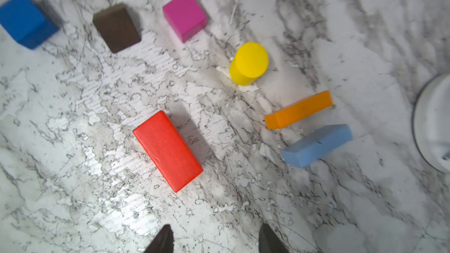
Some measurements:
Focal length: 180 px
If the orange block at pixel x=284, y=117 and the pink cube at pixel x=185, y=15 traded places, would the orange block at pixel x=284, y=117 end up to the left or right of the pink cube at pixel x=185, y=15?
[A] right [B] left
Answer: [B] left
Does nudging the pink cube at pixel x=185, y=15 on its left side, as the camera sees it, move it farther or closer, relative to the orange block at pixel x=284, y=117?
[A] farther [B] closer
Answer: [B] closer
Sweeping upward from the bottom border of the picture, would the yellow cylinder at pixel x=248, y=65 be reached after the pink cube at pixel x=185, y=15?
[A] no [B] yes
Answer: [A] no
